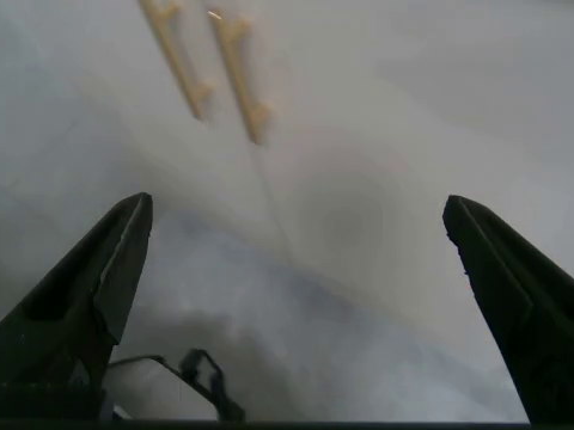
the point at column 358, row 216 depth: 52 centimetres.
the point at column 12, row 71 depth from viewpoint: 63 centimetres.
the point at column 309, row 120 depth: 41 centimetres.
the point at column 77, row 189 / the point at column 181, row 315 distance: 36 centimetres.
